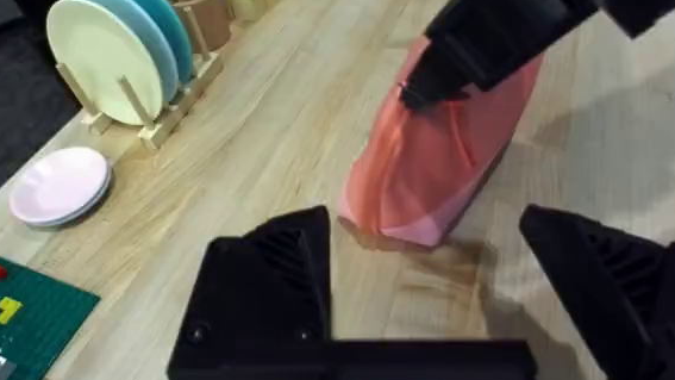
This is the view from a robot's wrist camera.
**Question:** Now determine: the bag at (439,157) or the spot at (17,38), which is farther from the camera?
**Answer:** the spot at (17,38)

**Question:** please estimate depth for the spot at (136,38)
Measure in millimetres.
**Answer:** 333 mm

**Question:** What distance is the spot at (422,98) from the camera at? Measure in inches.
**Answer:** 8.5 in

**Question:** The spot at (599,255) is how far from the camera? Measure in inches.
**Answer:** 6.6 in

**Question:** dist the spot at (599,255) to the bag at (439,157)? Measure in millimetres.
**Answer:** 112 mm

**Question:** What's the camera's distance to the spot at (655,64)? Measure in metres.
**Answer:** 0.401 m

